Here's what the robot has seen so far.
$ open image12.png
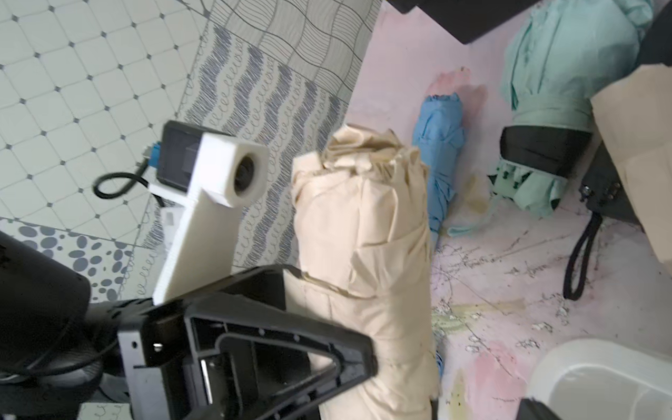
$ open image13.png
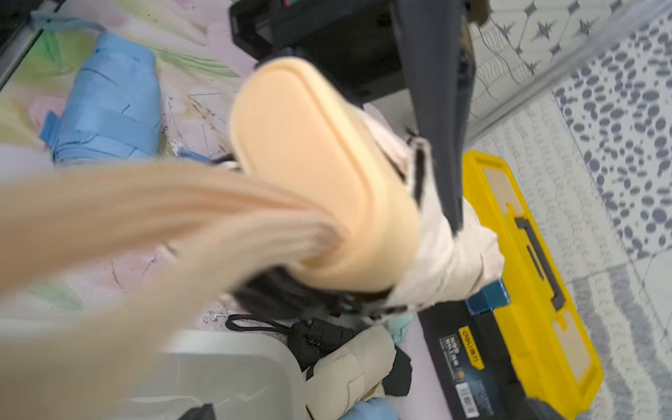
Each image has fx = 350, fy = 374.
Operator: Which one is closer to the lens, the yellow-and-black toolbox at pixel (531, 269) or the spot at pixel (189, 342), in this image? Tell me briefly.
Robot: The spot at pixel (189, 342) is closer to the camera.
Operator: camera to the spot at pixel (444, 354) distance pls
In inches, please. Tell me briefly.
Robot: The spot at pixel (444, 354) sits about 19.7 inches away.
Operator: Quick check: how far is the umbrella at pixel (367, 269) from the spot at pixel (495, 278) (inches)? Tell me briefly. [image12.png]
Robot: Just about 9.8 inches.
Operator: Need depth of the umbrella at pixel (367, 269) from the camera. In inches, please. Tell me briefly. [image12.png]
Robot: It's 5.7 inches away.
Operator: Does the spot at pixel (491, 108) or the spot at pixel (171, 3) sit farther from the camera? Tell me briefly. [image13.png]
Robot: The spot at pixel (491, 108) lies farther out.
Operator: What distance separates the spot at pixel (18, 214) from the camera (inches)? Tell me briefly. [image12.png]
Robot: 20.5 inches or so.
